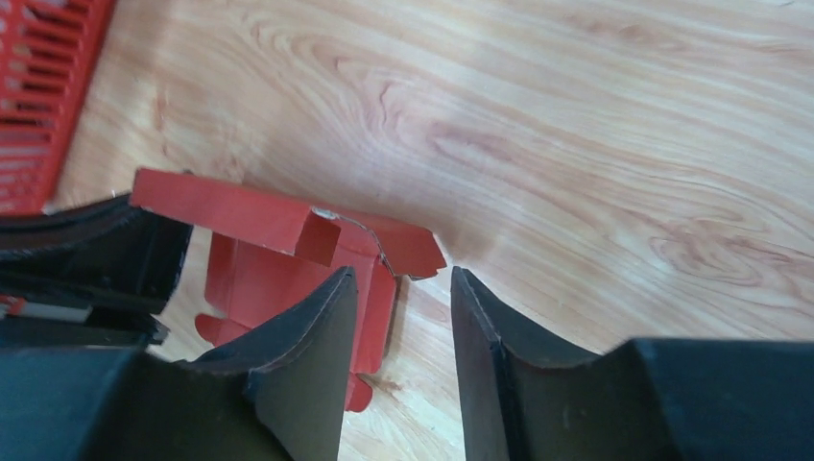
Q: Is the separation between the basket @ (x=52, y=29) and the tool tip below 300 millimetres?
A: Nope
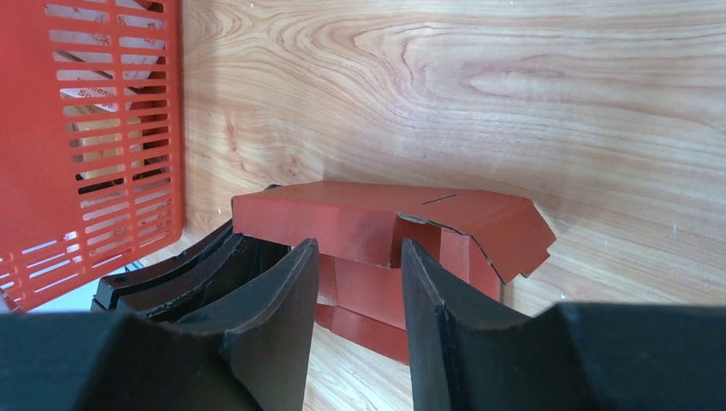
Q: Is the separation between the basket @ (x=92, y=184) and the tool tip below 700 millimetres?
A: Yep
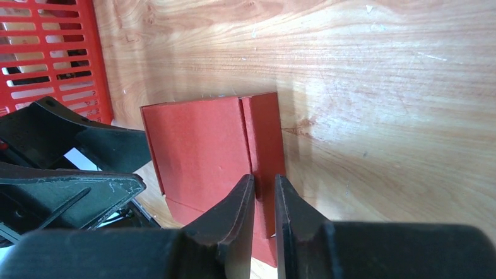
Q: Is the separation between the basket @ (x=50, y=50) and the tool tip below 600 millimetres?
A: Yep
